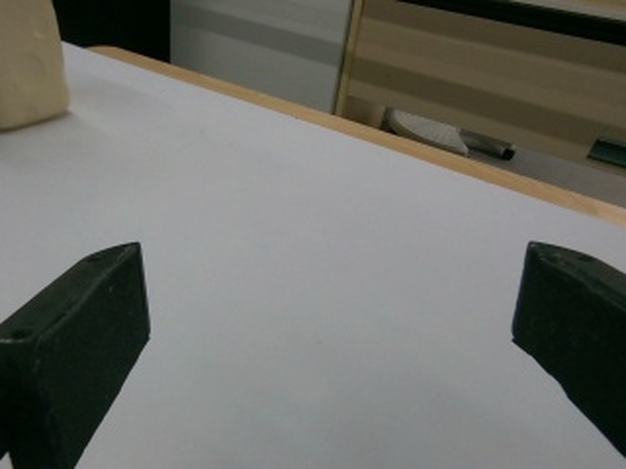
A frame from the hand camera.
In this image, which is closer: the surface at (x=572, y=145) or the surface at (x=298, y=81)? The surface at (x=572, y=145)
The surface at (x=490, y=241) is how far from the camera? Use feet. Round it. 1 ft
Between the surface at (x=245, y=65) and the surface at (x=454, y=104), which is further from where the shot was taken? The surface at (x=245, y=65)
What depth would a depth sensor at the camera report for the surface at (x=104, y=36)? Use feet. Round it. 4 ft
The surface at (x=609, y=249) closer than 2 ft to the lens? Yes
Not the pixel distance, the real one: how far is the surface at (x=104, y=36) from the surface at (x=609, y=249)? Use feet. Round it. 5 ft
